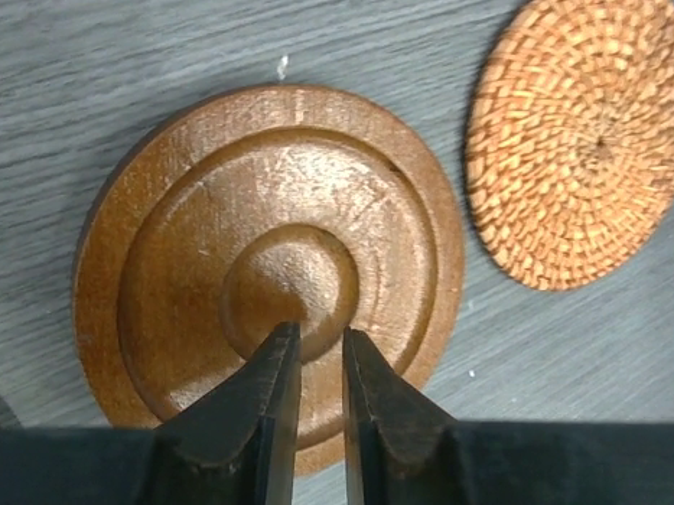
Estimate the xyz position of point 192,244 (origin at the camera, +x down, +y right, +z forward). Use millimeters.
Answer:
(-2, -34, 133)

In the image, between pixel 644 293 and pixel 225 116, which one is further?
pixel 644 293

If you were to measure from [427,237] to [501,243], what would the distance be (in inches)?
1.32

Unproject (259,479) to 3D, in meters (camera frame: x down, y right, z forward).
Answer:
(0.027, -0.009, 0.065)

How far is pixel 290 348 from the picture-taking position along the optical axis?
0.402 ft

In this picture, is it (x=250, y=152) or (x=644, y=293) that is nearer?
(x=250, y=152)

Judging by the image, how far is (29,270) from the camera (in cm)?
12.6

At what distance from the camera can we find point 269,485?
74 millimetres

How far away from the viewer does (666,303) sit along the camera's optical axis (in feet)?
0.81

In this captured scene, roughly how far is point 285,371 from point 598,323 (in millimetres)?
167

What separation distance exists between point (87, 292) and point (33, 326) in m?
0.02

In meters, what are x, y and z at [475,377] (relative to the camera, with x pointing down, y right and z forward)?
(0.045, 0.050, 0.203)

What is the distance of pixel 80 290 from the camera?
12.2 cm

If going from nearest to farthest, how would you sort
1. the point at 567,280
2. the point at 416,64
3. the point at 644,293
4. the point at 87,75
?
the point at 87,75, the point at 416,64, the point at 567,280, the point at 644,293

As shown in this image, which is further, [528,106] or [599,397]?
[599,397]

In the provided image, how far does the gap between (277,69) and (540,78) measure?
0.08 metres

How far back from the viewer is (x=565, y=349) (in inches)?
8.76

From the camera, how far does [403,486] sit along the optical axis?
0.05m

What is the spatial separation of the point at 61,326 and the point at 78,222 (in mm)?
26

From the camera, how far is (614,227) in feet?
0.68

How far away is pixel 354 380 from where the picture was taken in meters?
0.10

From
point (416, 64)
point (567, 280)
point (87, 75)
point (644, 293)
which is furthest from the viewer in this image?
point (644, 293)

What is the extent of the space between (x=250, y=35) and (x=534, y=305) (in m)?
0.14
